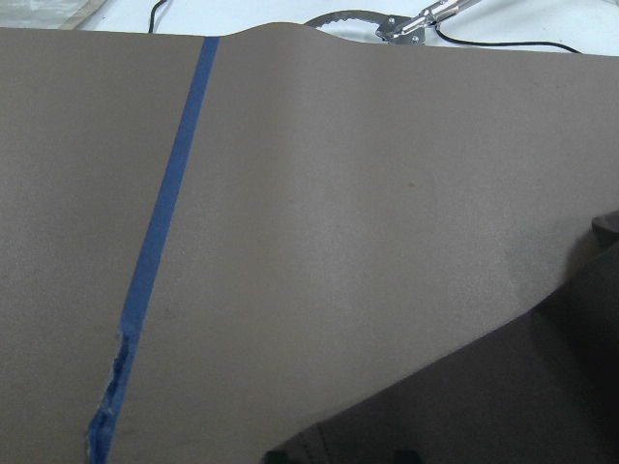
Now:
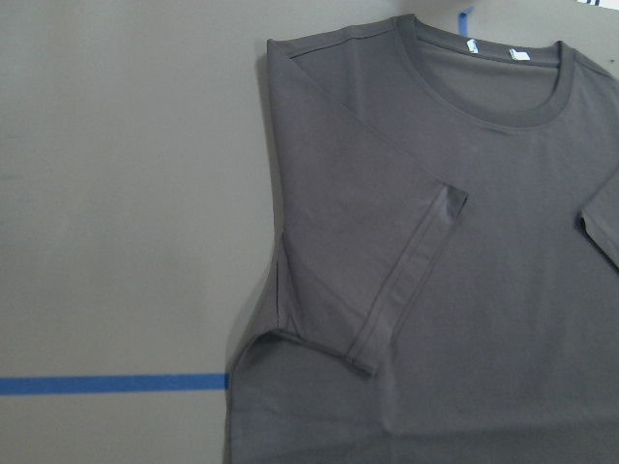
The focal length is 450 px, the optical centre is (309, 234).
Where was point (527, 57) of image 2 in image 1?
out of view
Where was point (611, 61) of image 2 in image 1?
out of view
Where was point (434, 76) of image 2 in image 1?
out of view
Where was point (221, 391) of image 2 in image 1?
out of view
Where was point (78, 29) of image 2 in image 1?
[287, 224]
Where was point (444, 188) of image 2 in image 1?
out of view
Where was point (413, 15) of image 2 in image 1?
out of view
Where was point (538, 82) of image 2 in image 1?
out of view
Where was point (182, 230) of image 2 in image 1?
out of view
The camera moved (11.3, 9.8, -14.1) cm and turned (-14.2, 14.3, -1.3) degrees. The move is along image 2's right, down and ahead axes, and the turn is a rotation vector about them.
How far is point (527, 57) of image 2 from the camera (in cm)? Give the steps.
Same point in image 1: out of view, so can't triangulate
Depth: about 45.2 cm
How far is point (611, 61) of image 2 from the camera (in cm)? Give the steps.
Same point in image 1: out of view, so can't triangulate
Depth: about 48.8 cm
